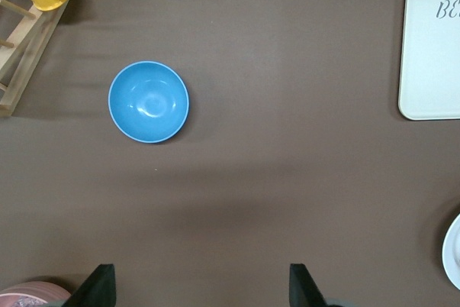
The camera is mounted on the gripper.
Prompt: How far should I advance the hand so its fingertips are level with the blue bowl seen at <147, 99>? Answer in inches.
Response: 15.2 inches along the approach axis.

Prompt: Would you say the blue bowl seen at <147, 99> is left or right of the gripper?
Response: From what I can see, left.

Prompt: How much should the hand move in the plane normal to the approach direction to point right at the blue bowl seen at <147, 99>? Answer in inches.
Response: Shift 4.9 inches to the left and 5.3 inches up.

